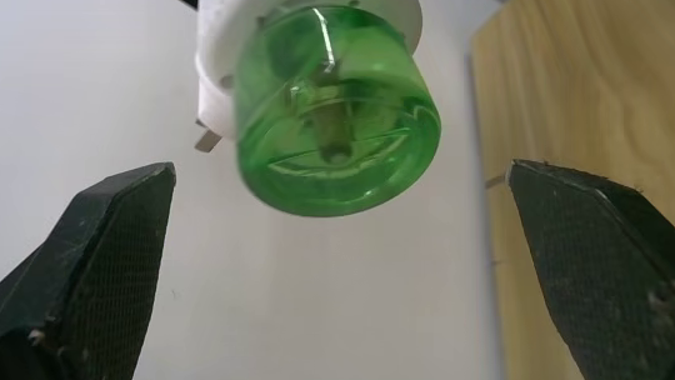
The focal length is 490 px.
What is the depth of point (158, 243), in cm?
8.9
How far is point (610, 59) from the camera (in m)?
0.339
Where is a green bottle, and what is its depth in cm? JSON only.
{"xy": [338, 118], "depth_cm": 10.4}
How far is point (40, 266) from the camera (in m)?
0.063
